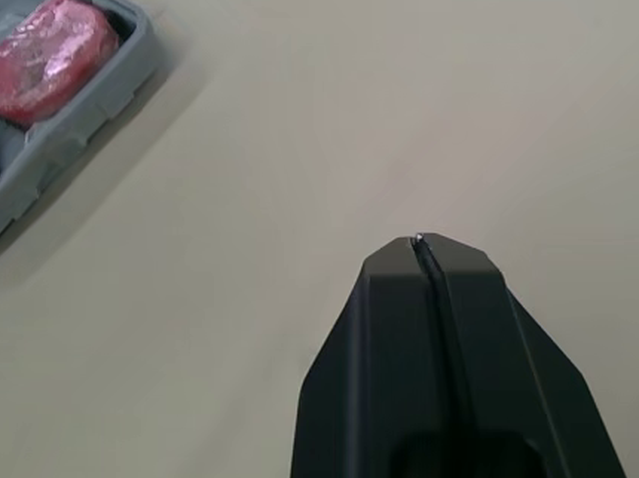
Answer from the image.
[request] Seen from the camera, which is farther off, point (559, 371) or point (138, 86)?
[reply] point (138, 86)
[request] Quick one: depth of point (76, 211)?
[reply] 22 cm
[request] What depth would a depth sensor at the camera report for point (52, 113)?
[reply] 23 cm
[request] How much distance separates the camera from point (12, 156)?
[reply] 24 cm
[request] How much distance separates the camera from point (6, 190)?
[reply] 22 cm
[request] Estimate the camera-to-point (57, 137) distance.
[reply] 22 cm
